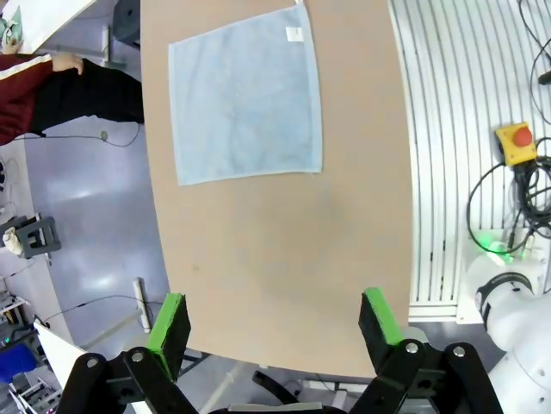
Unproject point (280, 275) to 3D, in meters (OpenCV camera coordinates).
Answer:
(0.013, 0.136, 0.665)

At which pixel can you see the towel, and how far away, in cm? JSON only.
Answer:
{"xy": [244, 96], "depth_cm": 60.9}

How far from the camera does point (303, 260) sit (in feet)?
2.088

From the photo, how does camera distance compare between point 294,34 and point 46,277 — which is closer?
point 294,34

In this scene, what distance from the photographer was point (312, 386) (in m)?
1.723

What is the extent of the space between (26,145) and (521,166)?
3.820m

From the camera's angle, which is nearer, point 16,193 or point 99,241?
point 99,241

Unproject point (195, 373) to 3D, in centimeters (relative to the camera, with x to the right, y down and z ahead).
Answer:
(-61.3, 124.8, 214.5)

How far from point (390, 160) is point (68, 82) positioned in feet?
3.691

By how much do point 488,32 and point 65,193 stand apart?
117.39 inches

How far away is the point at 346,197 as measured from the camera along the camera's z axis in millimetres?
577

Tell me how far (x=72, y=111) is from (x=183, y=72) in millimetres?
710

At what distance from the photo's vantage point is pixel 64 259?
2.573 meters

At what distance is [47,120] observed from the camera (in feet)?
3.108

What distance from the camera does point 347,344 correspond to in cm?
64.0

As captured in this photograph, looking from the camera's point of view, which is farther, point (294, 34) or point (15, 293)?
point (15, 293)

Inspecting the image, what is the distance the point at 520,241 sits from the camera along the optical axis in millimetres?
534

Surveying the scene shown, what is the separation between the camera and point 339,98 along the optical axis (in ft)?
1.780
